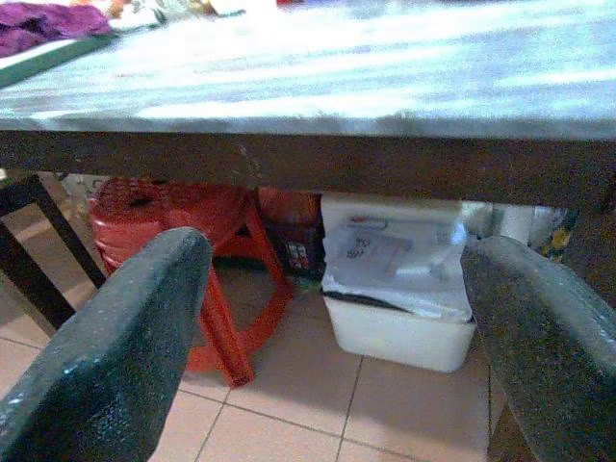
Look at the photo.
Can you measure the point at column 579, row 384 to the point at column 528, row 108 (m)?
~0.247 m.

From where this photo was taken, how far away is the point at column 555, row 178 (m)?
~0.290 m.

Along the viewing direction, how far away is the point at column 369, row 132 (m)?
~0.291 m.

